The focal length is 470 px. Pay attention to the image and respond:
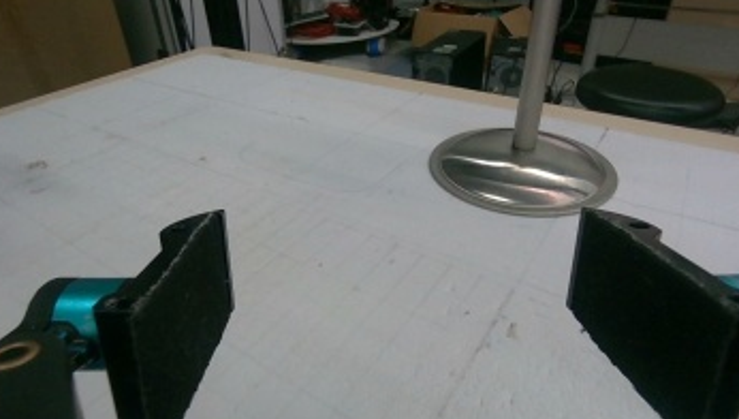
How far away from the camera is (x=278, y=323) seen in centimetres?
25.0

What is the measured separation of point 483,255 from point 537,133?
0.13 meters

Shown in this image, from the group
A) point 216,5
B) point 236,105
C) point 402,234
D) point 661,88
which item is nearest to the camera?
point 402,234

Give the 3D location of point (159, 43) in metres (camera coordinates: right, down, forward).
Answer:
(-0.975, -0.767, 2.122)

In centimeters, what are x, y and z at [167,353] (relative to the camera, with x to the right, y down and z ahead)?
(-3.1, 2.2, 6.9)

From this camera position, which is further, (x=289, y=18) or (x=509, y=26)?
(x=289, y=18)

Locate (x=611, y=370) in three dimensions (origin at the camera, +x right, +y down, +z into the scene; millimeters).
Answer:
(115, 77, 223)

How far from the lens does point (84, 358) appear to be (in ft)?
0.22

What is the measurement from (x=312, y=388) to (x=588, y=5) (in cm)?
241.9

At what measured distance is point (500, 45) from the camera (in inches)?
71.71

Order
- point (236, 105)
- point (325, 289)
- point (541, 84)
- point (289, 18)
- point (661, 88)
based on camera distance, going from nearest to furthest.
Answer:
point (325, 289)
point (541, 84)
point (236, 105)
point (661, 88)
point (289, 18)

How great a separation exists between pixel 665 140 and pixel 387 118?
0.842 ft

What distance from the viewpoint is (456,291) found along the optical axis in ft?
0.88

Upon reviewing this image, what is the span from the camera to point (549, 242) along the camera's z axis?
1.003 ft

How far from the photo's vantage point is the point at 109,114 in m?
0.52

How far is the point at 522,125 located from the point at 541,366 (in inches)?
8.03

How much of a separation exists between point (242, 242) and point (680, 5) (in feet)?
7.28

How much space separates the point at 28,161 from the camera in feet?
1.39

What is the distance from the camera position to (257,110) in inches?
20.40

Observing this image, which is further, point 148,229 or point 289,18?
point 289,18

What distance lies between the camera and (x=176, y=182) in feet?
1.26

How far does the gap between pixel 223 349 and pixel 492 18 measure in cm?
249.2

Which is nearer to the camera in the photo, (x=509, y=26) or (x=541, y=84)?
(x=541, y=84)
